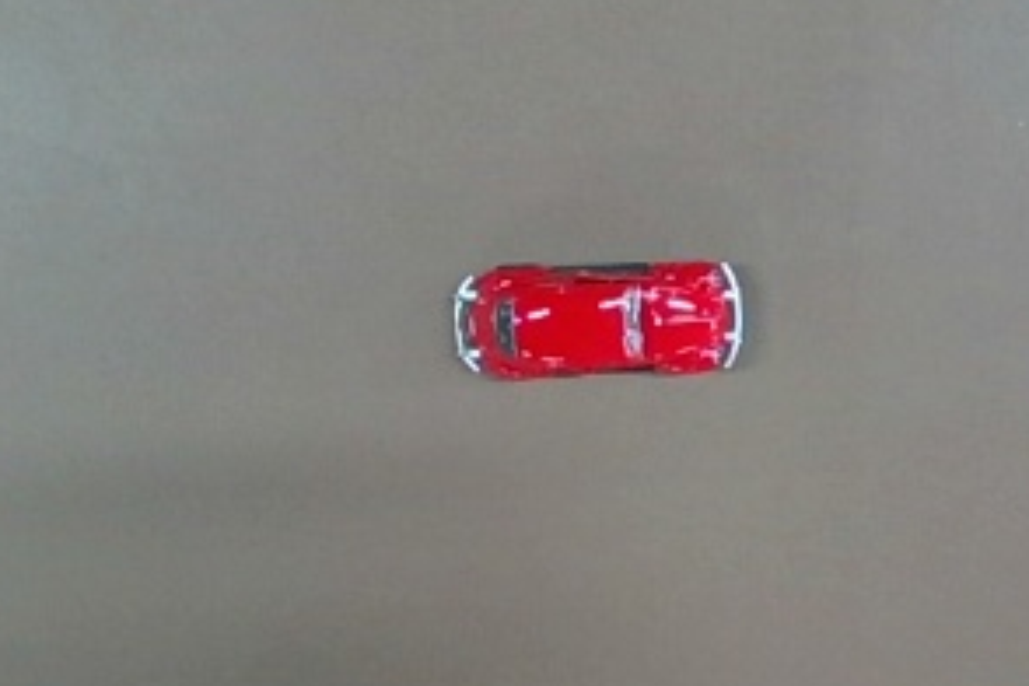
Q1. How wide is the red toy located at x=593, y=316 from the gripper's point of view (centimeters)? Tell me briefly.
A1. Looks like 4.4 centimeters.

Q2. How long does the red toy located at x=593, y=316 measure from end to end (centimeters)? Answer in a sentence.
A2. That's around 11.8 centimeters.

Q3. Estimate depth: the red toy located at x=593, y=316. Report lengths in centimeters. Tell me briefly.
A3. Estimated at 53.7 centimeters.

